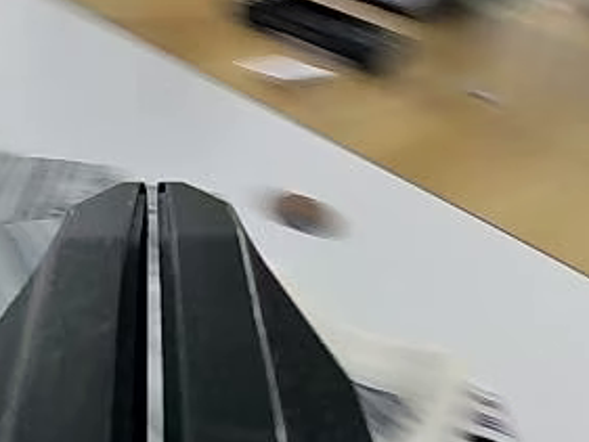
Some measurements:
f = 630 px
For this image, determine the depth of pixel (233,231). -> ~7.8 centimetres
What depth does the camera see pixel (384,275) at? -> ~39.5 centimetres
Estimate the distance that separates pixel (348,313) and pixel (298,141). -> ~20.3 centimetres
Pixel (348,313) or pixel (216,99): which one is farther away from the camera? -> pixel (216,99)
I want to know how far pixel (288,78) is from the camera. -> ~63.4 centimetres
